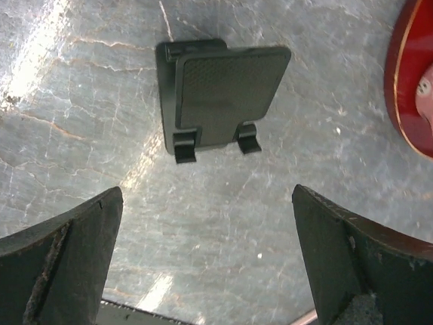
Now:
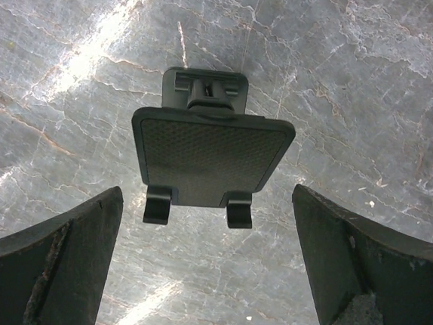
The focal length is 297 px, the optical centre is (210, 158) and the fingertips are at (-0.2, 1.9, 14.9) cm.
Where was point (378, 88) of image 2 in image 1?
[326, 32]
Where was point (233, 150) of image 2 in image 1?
[247, 79]
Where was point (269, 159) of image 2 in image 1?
[273, 82]
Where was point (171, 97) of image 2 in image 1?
[165, 68]
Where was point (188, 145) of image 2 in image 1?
[216, 79]
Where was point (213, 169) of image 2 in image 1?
[231, 101]
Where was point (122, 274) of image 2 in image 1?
[145, 243]
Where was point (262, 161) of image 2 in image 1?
[268, 85]
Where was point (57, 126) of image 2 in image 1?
[66, 115]
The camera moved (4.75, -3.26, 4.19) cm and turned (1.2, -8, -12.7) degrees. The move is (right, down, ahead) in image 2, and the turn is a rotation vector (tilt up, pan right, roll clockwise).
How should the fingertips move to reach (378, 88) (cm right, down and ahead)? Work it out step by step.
Match in image 1: (326, 32)
Lens distortion: small
Corrected for the turn = (326, 32) rotated by (-1.2, 8, 12.7) degrees = (402, 65)
Disparity in x = 402 - 378 = 24 px
Pixels from centre = 402 - 210 = 192 px
Depth = (focal length * move right - pixels from centre * move ahead) / disparity = (297 * 4.75 - 192 * 4.19) / 24 = (1410.75 - 804.48) / 24 = 606.27 / 24 = 25.3 cm
Right of the camera ≈ 14.5 cm
Down from the camera ≈ -6.0 cm
Offset = (right, down, depth) - fingertips = (14.5, -6.0, 25.3) - (-0.2, 1.9, 14.9) = (14.7, -7.9, 10.4) cm
Between the fingers? no
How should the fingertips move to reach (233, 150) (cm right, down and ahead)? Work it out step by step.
Match in image 1: (247, 79)
Lens distortion: small
Corrected for the turn = (247, 79) rotated by (-1.2, 8, 12.7) degrees = (306, 98)
Disparity in x = 306 - 233 = 73 px
Pixels from centre = 306 - 210 = 96 px
Depth = (focal length * move right - pixels from centre * move ahead) / disparity = (297 * 4.75 - 96 * 4.19) / 73 = (1410.75 - 402.24) / 73 = 1008.51 / 73 = 13.8 cm
Right of the camera = (x - centre x) * depth / focal length = (233 - 210) * 13.8 / 297 = 1.1 cm
Down from the camera = (y - centre y) * depth / focal length = (150 - 158) * 13.8 / 297 = -0.4 cm
Offset = (right, down, depth) - fingertips = (1.1, -0.4, 13.8) - (-0.2, 1.9, 14.9) = (1.3, -2.3, -1.1) cm
Between the fingers? no
